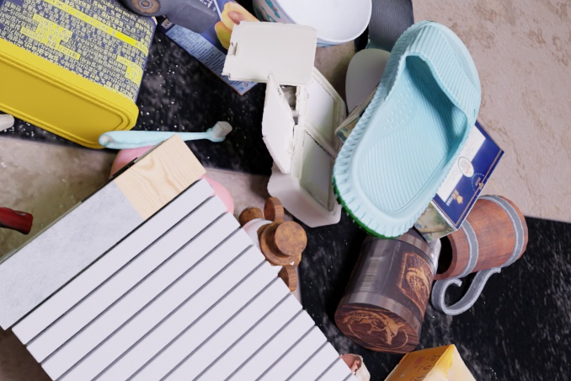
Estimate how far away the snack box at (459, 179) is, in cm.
76.8
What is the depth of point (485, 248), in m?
0.798
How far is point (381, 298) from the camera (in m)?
0.713
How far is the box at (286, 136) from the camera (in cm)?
71.4
